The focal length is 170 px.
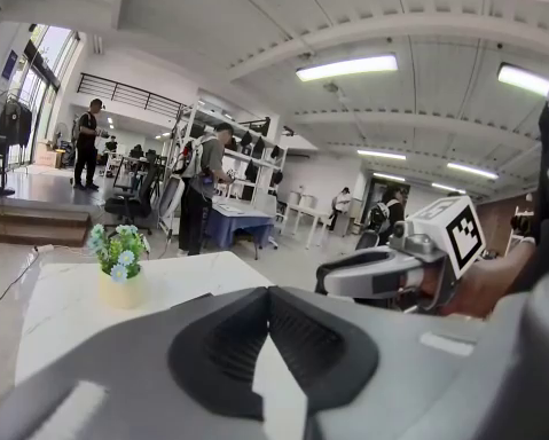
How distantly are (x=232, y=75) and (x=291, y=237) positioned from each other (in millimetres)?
3537

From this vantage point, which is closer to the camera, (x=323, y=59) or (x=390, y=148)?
(x=323, y=59)

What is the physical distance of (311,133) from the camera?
4.551m

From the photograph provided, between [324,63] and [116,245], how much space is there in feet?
7.773

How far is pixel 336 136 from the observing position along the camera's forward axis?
4526 mm

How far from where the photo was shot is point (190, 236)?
5.460 feet

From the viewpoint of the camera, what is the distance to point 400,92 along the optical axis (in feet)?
6.177

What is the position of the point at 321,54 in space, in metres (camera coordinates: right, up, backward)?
(0.661, 2.118, -1.638)

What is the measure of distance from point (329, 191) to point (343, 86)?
3.430m

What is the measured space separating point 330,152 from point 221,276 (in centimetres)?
562.4

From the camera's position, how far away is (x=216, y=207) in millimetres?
2062

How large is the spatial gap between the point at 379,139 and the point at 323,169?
76.76 inches

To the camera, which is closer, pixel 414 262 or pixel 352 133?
pixel 414 262

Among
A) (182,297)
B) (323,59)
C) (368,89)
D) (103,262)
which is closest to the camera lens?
(103,262)

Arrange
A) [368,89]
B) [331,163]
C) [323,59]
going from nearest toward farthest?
[323,59]
[368,89]
[331,163]

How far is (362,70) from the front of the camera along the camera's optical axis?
53.93 inches

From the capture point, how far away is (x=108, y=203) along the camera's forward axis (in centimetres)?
151.7

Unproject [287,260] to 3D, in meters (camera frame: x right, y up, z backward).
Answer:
(0.205, -0.655, -2.758)

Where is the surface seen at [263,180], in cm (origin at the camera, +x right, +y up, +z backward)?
(-26.0, 91.5, -390.1)

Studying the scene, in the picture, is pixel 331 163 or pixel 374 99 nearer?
pixel 374 99

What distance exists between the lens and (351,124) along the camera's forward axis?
3482mm

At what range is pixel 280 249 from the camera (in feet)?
10.394

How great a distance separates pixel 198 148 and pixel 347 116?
121.50 inches
